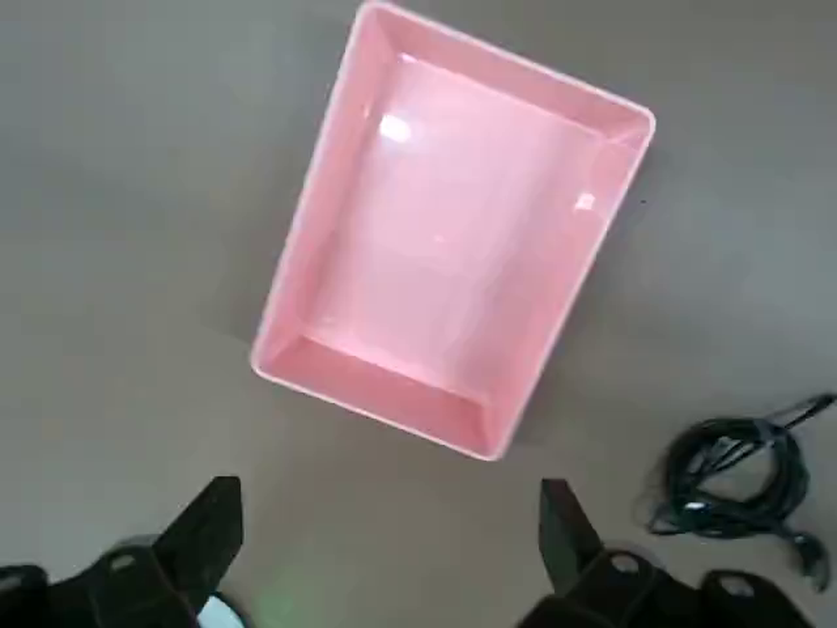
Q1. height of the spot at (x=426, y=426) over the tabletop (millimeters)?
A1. 79 mm

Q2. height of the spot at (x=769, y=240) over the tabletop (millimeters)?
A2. 0 mm

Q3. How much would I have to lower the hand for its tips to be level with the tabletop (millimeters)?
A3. 381 mm

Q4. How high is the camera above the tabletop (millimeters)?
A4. 517 mm

